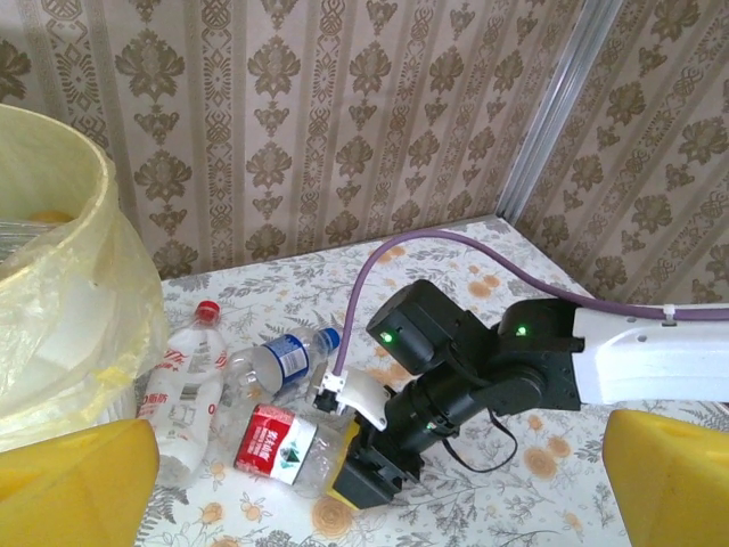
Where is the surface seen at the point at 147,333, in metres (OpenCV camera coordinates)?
(-0.157, 0.042, 0.313)

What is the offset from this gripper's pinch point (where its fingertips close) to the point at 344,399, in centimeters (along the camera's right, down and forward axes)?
(-2.3, 7.8, 30.4)

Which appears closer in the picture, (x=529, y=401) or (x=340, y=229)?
(x=529, y=401)

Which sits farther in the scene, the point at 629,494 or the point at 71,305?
the point at 71,305

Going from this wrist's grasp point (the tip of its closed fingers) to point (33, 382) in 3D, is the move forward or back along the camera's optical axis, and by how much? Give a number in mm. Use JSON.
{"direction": "forward", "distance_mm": 145}

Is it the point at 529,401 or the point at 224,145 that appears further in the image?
the point at 224,145

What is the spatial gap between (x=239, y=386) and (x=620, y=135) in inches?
29.45

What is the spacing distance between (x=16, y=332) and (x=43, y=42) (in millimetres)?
343

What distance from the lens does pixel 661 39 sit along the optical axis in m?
0.691

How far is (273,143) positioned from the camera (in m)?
0.612

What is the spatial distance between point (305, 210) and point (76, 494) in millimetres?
663

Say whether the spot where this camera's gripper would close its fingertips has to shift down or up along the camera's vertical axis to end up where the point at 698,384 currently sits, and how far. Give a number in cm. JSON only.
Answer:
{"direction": "down", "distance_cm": 3.6}

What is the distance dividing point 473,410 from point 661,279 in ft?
1.949

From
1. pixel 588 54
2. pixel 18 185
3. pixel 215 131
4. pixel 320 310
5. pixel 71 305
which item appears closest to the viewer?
pixel 71 305

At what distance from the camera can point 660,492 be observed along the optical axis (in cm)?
7.6

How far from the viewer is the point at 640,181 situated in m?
0.762

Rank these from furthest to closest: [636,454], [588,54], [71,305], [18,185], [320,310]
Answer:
[588,54], [320,310], [18,185], [71,305], [636,454]

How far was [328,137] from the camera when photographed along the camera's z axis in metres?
0.652

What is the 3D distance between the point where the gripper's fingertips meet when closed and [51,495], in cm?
5.7

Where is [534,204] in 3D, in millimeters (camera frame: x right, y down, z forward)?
(360, -151, 958)

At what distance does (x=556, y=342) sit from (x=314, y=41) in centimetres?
45.9

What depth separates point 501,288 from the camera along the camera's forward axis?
2.543ft

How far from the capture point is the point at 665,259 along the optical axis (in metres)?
0.753

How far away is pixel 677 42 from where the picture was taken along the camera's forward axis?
674 mm

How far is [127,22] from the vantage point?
439 millimetres

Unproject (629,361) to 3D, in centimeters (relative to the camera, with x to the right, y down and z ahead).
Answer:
(17.3, 5.8, 29.1)

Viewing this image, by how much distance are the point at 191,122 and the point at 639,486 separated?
0.572 meters
